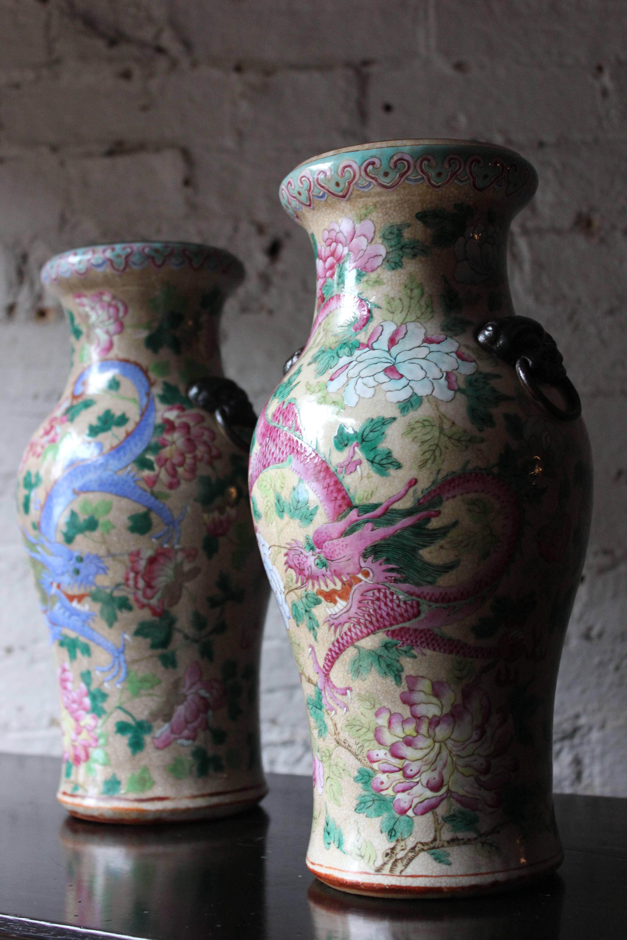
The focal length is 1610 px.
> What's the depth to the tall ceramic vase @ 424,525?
Looks like 87.2 centimeters.
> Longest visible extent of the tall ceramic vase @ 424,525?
Roughly 42.3 centimeters.
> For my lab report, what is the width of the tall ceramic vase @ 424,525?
That'd be about 18.4 centimeters.
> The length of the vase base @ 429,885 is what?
Around 13.4 centimeters, longest side.
